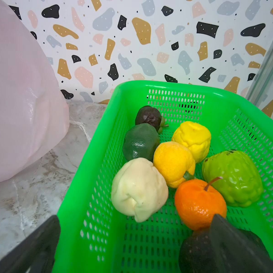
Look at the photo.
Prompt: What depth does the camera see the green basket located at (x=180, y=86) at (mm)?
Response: approximately 345 mm

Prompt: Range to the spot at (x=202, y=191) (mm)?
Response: approximately 191 mm

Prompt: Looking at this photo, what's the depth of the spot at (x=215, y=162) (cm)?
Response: approximately 22.0 cm

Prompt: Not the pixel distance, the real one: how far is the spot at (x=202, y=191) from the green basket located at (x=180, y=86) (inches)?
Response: approximately 9.1 in

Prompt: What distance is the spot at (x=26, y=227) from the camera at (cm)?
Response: approximately 19.0 cm

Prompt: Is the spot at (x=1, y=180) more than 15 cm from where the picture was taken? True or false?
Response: true

